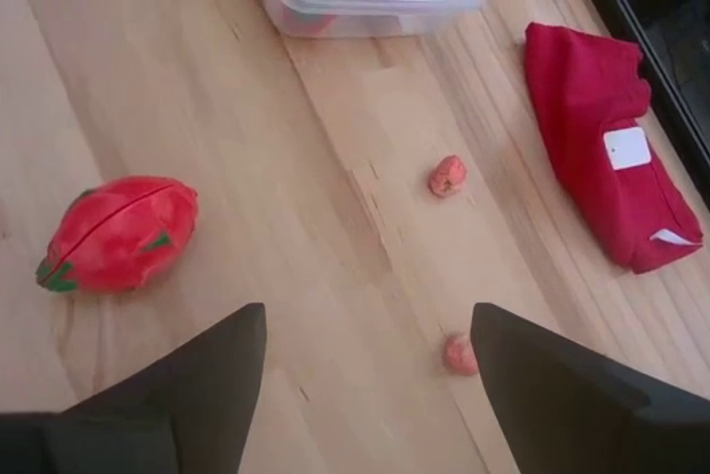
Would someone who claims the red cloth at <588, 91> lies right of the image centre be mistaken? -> no
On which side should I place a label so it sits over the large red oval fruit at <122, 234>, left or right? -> left
